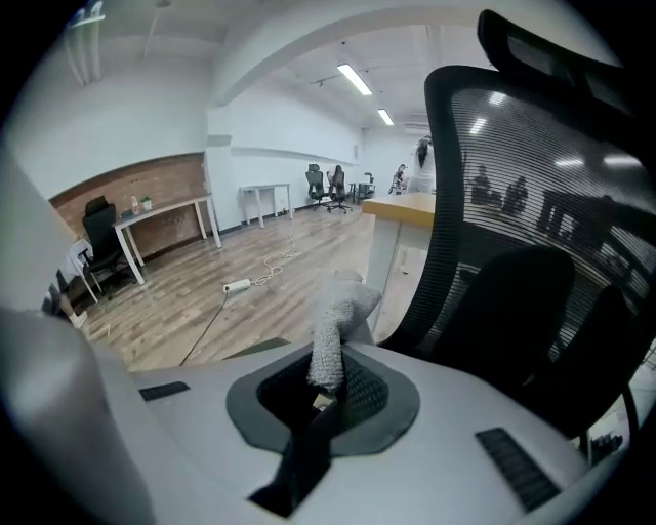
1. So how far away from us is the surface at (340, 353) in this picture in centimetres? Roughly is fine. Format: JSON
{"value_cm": 9}
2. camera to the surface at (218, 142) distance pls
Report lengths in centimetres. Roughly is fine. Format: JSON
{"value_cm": 169}
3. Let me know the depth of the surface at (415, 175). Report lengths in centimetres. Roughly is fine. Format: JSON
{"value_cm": 195}
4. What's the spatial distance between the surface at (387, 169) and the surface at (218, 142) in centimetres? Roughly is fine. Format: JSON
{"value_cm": 498}
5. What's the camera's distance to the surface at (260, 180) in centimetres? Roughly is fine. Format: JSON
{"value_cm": 268}
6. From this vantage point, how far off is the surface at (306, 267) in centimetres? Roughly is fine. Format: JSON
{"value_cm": 151}
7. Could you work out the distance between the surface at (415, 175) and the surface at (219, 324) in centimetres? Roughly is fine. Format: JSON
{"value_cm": 286}
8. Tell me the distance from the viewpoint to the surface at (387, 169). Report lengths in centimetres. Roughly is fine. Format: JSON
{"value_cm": 469}
